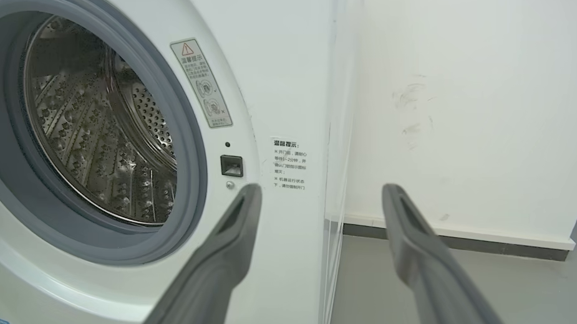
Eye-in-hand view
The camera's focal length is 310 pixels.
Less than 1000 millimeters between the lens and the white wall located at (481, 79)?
Yes
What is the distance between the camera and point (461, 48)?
740 millimeters
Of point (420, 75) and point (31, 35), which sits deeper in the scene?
Point (420, 75)
